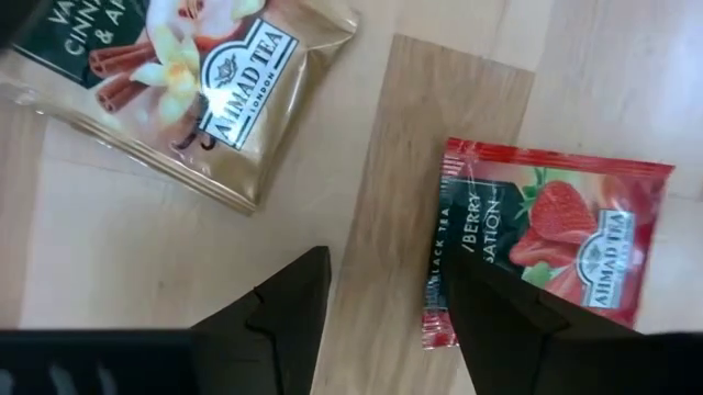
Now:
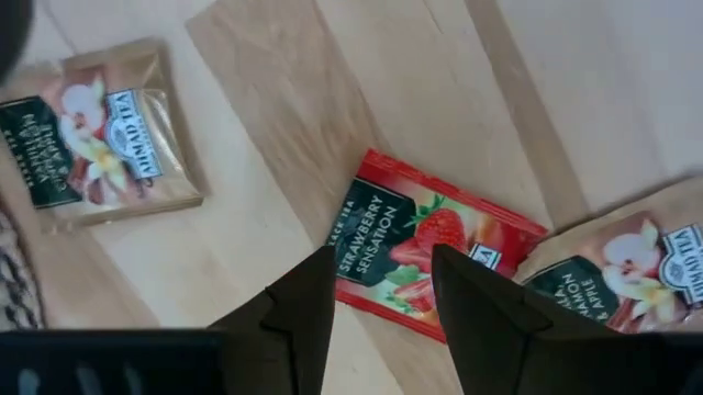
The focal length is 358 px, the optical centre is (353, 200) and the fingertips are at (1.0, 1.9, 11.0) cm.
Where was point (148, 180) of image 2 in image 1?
[211, 140]
